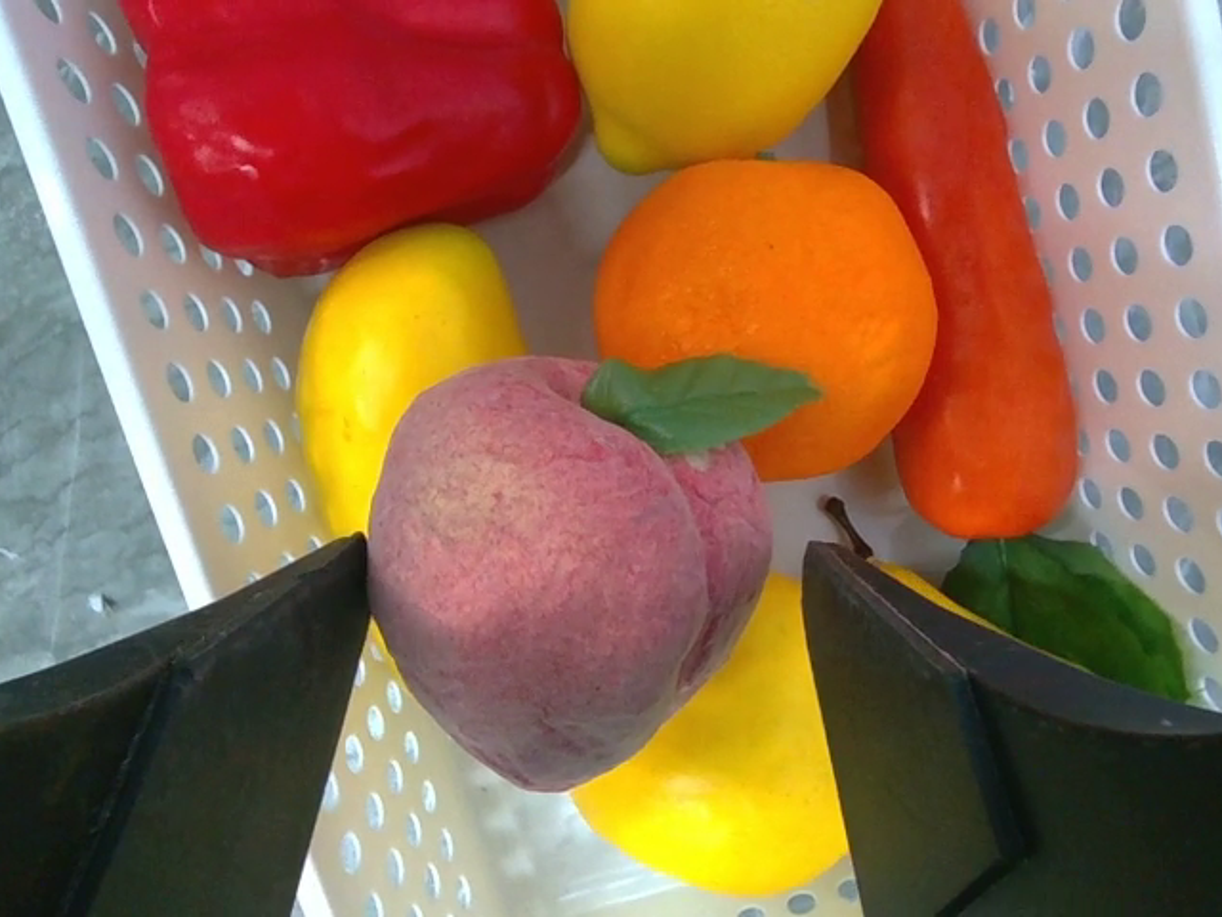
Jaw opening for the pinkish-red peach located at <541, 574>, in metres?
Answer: Roughly 0.064 m.
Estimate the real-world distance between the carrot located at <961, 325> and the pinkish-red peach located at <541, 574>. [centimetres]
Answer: Approximately 13.2 cm.
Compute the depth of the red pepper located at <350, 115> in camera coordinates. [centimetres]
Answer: I'd estimate 16.3 cm.
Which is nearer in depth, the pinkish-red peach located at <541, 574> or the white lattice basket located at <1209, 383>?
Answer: Closer: the pinkish-red peach
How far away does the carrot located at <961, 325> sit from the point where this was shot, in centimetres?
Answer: That's 19.7 cm.
